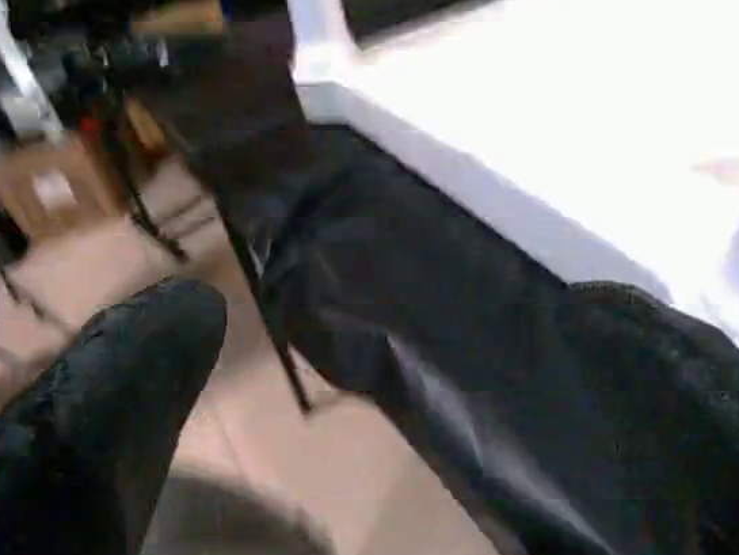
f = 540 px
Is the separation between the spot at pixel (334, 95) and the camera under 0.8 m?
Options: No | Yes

Yes

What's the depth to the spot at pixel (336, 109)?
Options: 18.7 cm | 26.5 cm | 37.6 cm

37.6 cm

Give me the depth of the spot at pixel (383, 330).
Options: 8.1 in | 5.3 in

8.1 in

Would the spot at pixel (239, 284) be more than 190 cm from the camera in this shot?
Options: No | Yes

No

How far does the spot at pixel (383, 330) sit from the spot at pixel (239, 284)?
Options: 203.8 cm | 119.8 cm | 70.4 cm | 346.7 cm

119.8 cm

